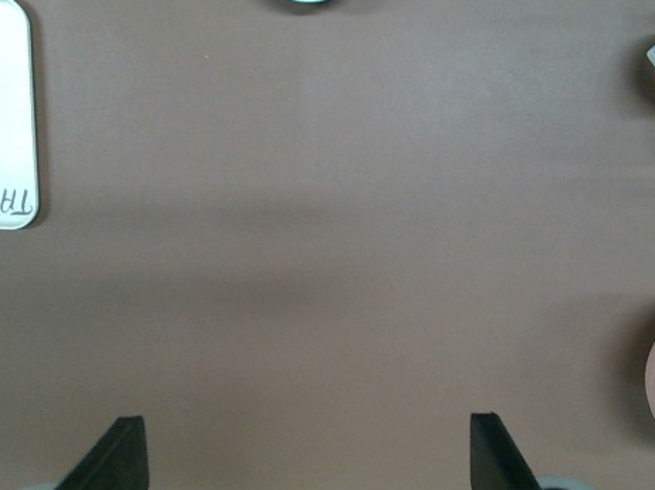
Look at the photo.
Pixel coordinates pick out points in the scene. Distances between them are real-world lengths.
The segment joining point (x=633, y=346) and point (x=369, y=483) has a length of 36 centimetres.
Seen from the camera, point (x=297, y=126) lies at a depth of 61 centimetres.
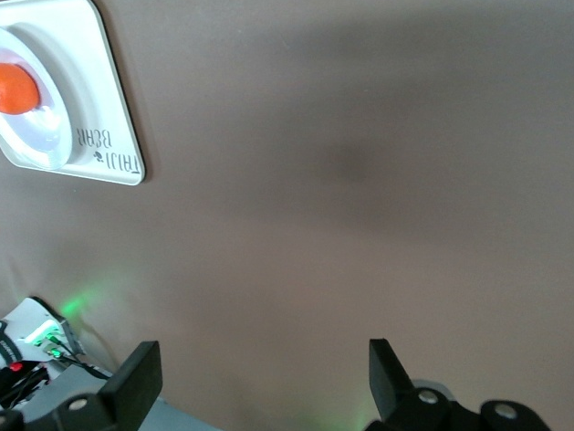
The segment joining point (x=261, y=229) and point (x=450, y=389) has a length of 34 centimetres.
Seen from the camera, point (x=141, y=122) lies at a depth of 51 centimetres.
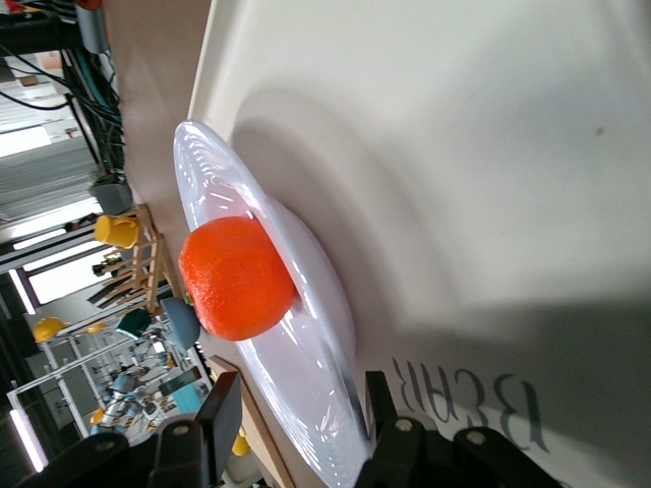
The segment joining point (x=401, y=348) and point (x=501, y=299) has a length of 7 centimetres.
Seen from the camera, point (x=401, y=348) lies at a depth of 18 centimetres.
